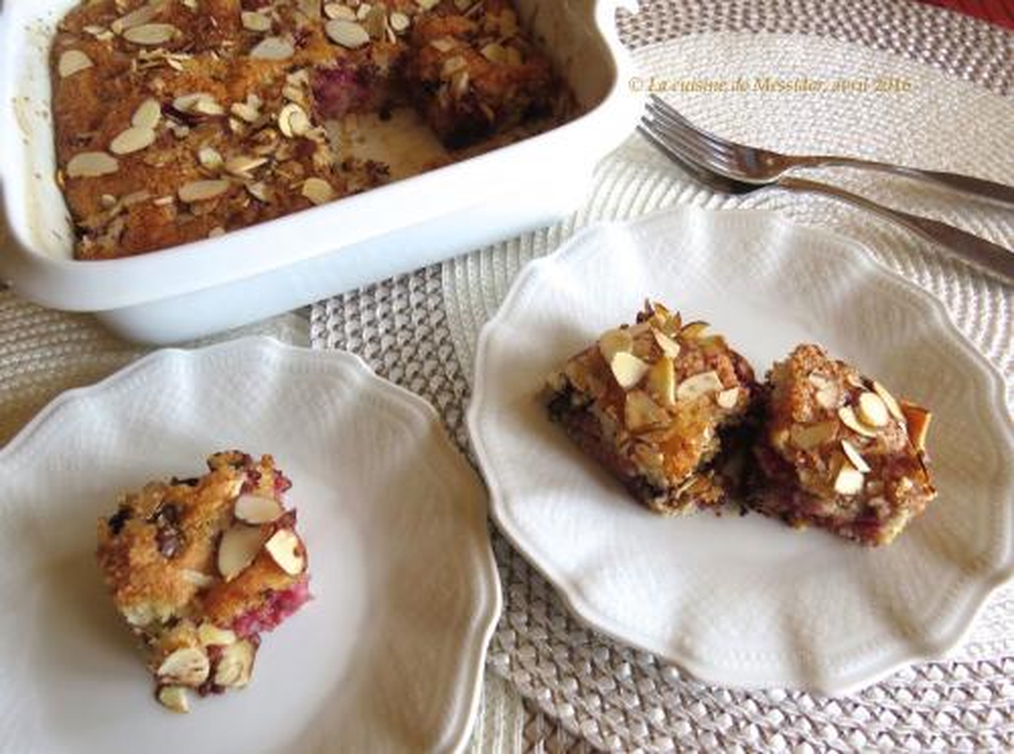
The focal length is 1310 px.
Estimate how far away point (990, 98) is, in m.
0.527
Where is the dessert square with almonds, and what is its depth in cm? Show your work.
Location: (205, 572)
Edge pixels: (171, 708), (236, 453)
Apparent size = sqrt((236 - 171)**2 + (708 - 453)**2) = 263 px
Real size ~ 7.5 cm
Distance = focal length * real size / apparent size = 1310 * 7.5 / 263 = 37.4 cm
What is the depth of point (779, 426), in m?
0.392
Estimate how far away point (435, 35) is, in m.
0.508
